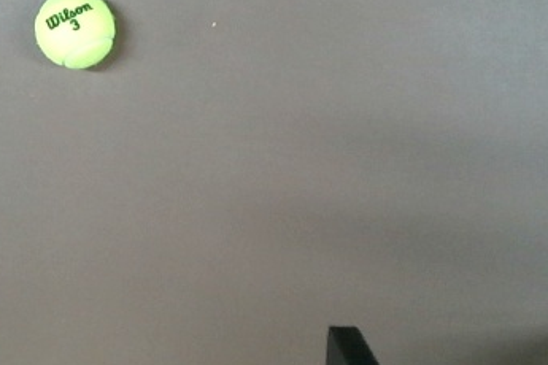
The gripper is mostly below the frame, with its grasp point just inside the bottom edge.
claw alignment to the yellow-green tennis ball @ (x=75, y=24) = 0.08 m left / 0.12 m up
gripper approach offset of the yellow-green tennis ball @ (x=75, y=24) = 0.36 m
